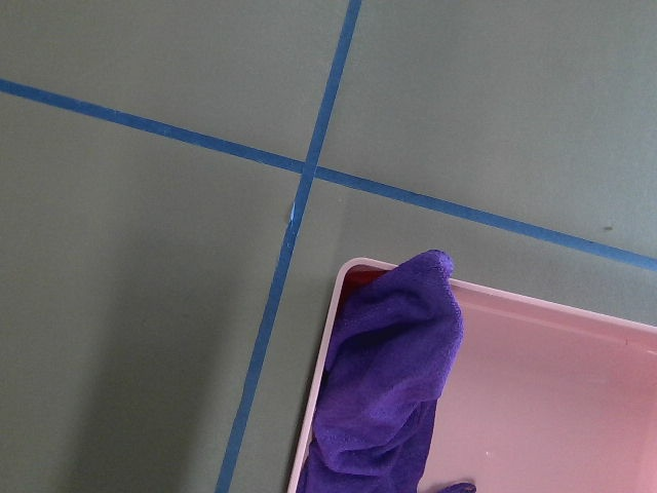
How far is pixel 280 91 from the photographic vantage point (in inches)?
15.69

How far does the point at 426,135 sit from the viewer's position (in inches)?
16.02

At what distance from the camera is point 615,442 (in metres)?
0.400

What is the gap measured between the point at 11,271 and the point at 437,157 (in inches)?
14.07

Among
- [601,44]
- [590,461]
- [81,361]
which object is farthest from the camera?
[601,44]

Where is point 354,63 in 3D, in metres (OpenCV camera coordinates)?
(0.022, -0.156, 0.406)

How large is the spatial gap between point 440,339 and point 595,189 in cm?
24.6

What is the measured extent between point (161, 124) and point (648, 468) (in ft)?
1.645

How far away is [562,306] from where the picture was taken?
0.397 m

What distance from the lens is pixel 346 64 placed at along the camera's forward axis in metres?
0.405

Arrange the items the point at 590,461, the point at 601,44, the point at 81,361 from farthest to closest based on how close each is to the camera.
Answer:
the point at 601,44 → the point at 590,461 → the point at 81,361

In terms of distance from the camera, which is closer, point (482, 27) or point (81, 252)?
point (81, 252)

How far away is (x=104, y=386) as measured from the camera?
0.370 meters

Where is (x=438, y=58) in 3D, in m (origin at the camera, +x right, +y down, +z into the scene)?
(0.096, -0.163, 0.412)

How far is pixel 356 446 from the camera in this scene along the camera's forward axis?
0.335 metres

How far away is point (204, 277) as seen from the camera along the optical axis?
1.256 ft

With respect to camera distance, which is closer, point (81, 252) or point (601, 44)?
point (81, 252)

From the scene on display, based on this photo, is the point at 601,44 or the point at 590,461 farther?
the point at 601,44

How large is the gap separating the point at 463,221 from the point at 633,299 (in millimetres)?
166

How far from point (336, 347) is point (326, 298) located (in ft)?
0.252

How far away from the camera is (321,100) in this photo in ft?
1.315

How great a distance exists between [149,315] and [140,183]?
107mm

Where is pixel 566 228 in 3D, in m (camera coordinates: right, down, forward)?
(0.207, -0.014, 0.412)
